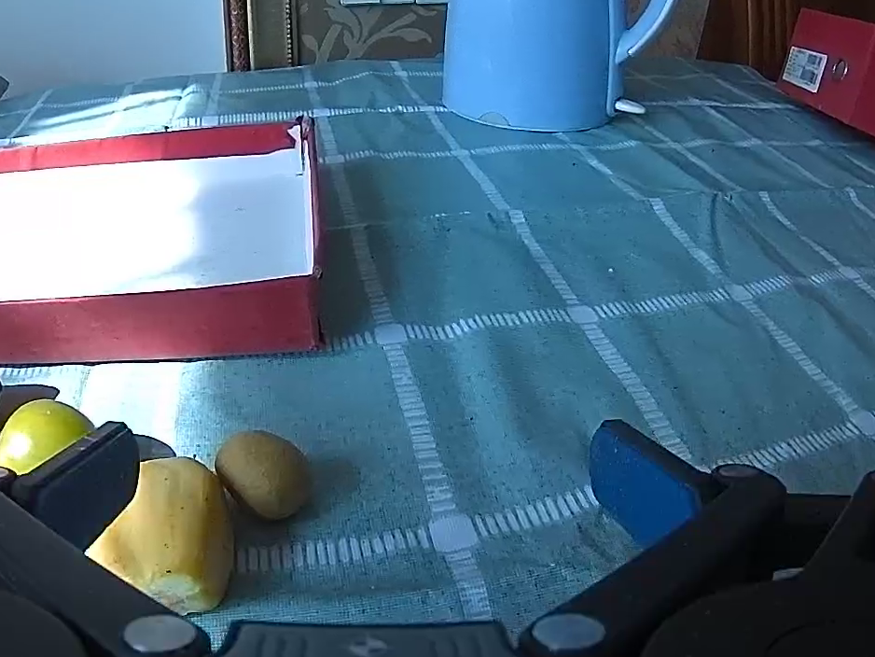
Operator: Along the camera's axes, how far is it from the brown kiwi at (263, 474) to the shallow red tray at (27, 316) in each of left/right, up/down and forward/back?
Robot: Left by 4.0 inches / up by 1.6 inches / forward by 2.1 inches.
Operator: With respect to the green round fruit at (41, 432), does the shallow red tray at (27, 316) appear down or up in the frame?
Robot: Up.
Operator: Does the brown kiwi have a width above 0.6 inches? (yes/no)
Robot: Yes.
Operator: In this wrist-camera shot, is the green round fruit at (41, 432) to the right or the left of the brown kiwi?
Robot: Left.
